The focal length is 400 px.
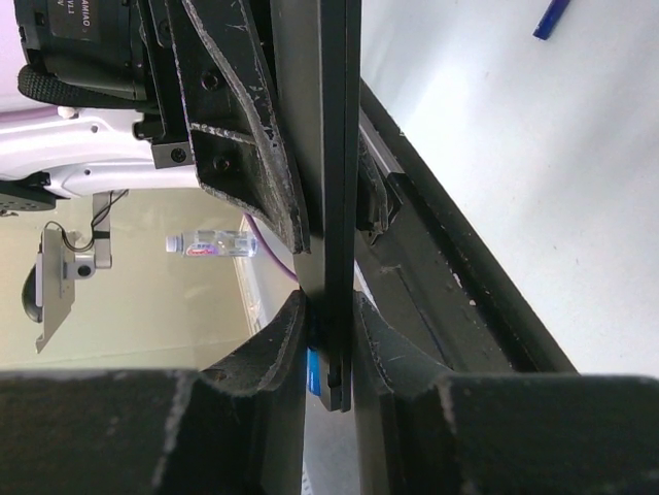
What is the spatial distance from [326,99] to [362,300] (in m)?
0.064

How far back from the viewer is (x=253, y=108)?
10.8 cm

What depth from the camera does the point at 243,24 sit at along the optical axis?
0.119m

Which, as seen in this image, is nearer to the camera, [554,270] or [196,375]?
[196,375]

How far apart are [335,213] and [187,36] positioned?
92mm

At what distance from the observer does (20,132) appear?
33.2cm

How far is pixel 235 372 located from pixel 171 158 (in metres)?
0.134

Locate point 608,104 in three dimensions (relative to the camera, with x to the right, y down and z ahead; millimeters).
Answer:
(169, -89, 245)

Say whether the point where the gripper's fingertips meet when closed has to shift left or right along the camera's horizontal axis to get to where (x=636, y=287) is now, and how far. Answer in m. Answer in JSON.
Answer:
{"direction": "right", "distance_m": 0.178}

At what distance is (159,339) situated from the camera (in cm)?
149.3

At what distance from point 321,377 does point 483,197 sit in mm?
248

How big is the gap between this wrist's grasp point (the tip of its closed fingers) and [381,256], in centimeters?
30.9

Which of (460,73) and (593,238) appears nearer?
(593,238)

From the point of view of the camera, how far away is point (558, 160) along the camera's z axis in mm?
274

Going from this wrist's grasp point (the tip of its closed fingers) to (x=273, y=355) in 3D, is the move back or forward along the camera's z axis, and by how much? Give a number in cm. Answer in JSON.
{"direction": "back", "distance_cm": 6.5}

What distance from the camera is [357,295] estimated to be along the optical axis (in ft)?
0.427

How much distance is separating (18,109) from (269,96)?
34.5 centimetres

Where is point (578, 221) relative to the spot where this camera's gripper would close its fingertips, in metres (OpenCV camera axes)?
(0.162, -0.036, 0.113)

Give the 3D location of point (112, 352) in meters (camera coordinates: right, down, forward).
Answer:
(-0.789, 0.363, 1.423)

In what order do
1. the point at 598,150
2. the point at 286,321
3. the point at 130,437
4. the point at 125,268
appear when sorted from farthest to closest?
1. the point at 125,268
2. the point at 598,150
3. the point at 286,321
4. the point at 130,437

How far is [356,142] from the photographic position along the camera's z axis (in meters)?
0.092

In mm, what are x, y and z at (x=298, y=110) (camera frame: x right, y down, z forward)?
(-9, -34, 97)

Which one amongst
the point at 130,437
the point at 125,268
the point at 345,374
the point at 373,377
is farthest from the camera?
the point at 125,268

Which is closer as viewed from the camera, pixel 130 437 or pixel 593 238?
pixel 130 437

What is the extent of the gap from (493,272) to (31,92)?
1.125 feet

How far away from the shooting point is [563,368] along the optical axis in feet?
0.918

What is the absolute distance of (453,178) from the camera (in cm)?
36.4
